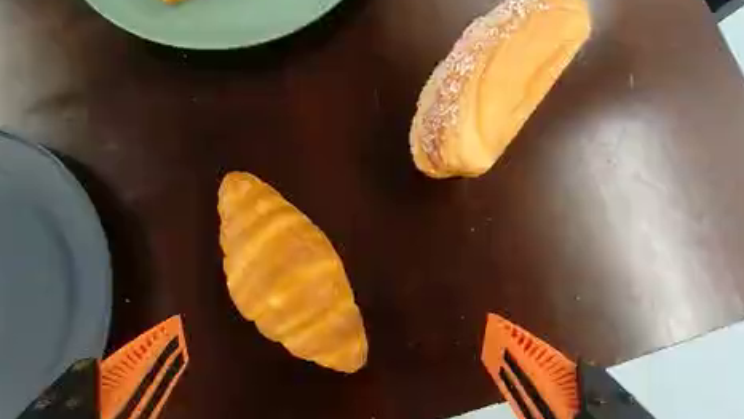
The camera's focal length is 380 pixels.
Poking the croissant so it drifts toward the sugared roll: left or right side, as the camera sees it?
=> left
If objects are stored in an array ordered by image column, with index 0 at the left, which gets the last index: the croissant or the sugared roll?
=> the sugared roll
